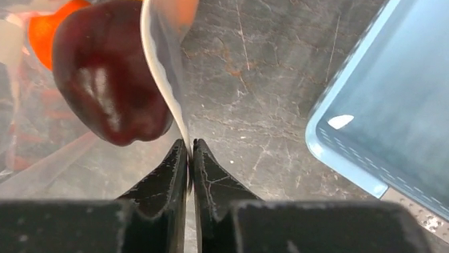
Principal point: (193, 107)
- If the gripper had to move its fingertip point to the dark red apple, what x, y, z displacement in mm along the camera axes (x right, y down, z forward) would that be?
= (-44, -33, 7)
